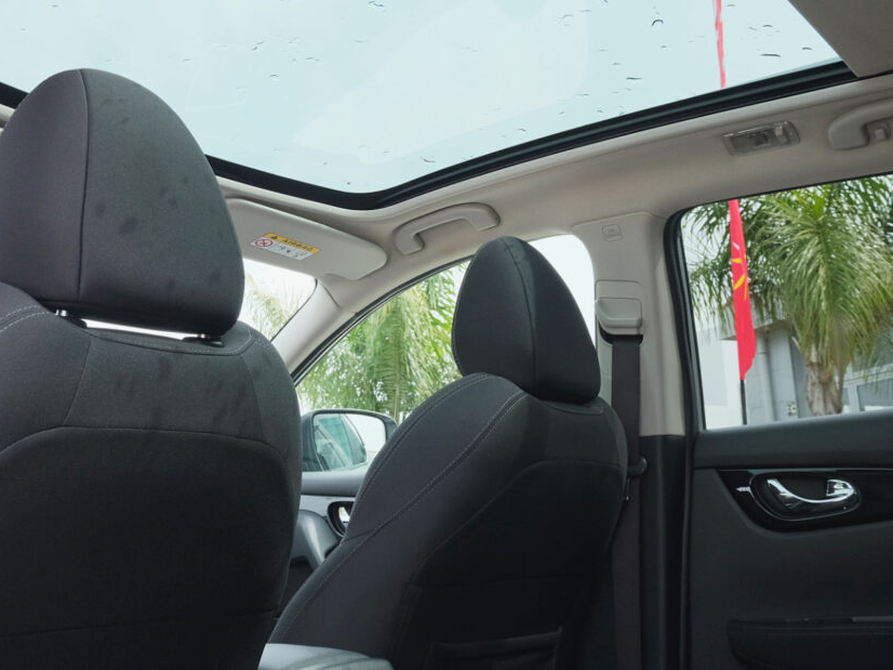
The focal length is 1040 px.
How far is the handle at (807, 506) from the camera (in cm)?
149.8
